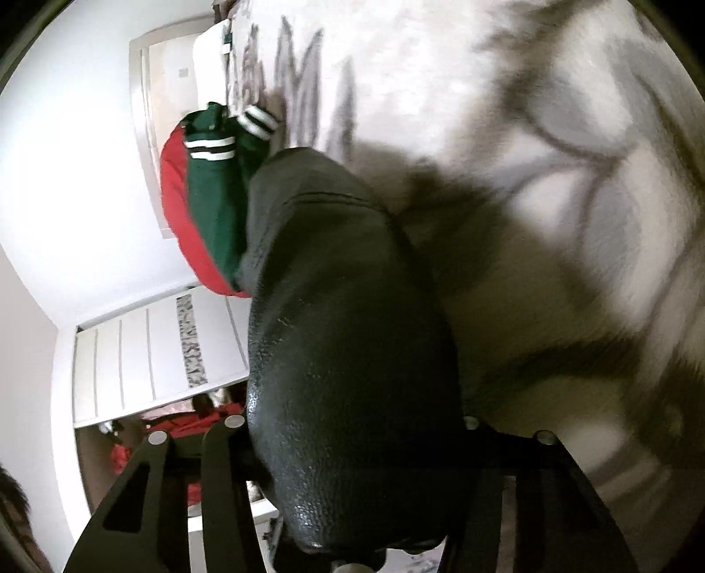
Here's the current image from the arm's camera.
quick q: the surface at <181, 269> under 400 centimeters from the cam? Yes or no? yes
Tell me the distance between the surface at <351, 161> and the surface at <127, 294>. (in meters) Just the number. 2.580
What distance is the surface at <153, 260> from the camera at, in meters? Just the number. 1.792
